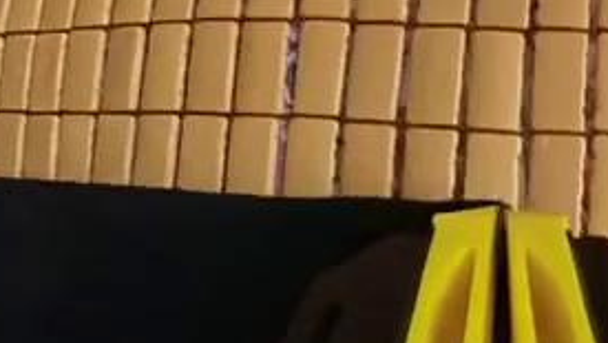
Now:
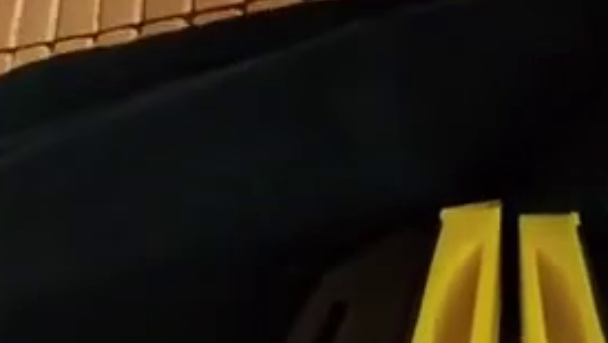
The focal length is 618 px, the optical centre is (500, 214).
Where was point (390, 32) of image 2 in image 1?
out of view
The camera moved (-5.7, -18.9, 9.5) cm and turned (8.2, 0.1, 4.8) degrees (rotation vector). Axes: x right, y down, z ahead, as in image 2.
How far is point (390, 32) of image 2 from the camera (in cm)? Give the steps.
In image 1: out of view, so can't triangulate
Depth by eye ≈ 22.0 cm
